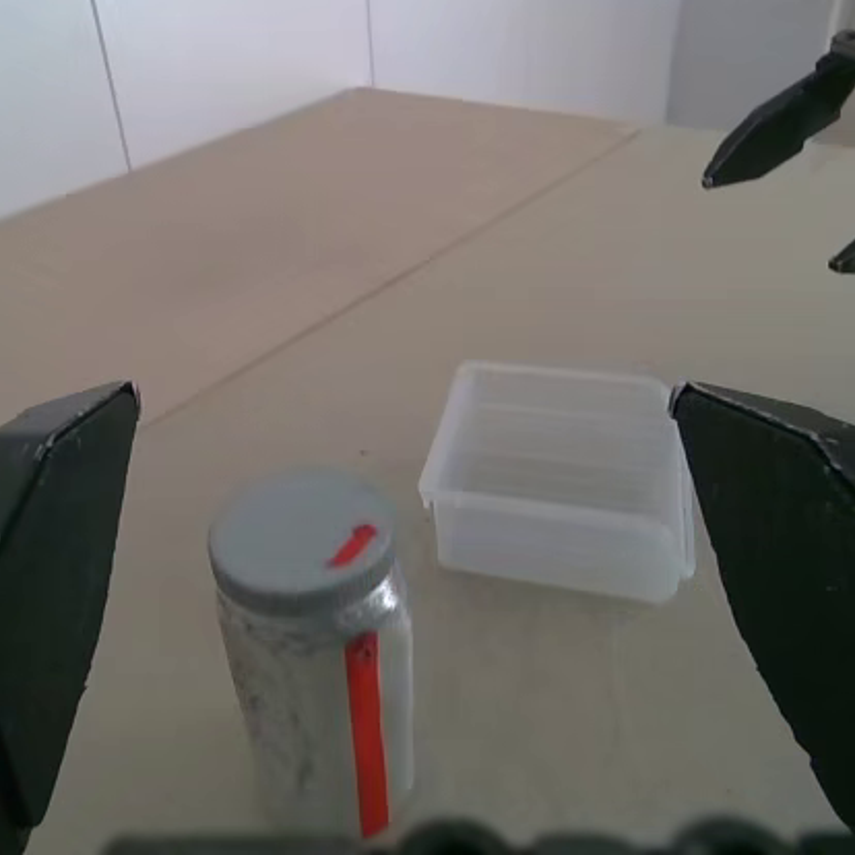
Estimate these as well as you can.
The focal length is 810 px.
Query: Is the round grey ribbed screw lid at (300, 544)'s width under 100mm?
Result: yep
